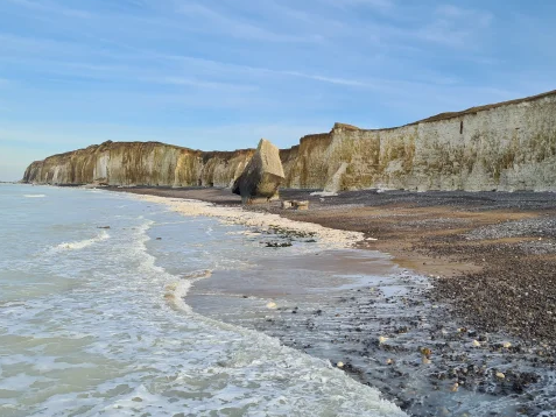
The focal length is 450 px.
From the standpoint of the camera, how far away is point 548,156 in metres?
28.7

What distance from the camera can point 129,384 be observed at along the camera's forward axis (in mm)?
4341

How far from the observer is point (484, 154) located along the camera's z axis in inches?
1368

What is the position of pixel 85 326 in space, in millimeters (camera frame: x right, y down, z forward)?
(-2546, 1576, 6163)

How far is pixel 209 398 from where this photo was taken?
13.1ft

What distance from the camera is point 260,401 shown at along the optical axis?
394cm

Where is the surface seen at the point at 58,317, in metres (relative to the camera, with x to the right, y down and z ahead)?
(-3.09, 1.55, 6.59)

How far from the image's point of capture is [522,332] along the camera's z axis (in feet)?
17.4

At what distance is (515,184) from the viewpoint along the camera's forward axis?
3148 cm

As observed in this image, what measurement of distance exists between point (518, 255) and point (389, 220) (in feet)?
33.9

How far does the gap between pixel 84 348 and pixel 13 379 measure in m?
0.88

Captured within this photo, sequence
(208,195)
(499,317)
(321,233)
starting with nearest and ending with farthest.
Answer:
(499,317) → (321,233) → (208,195)

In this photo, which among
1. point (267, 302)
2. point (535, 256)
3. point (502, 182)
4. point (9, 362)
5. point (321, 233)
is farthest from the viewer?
point (502, 182)

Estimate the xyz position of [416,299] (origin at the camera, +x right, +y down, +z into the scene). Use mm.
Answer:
(2212, 1460, 7070)

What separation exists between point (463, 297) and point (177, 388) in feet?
15.5

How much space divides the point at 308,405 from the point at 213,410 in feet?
2.60

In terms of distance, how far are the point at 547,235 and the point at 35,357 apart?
13.0 metres

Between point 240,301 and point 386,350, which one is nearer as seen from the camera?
point 386,350

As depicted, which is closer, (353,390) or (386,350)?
(353,390)

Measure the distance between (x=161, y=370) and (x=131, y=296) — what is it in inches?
136

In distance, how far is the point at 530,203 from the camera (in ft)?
70.1

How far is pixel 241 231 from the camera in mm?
18488

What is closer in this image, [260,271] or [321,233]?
[260,271]
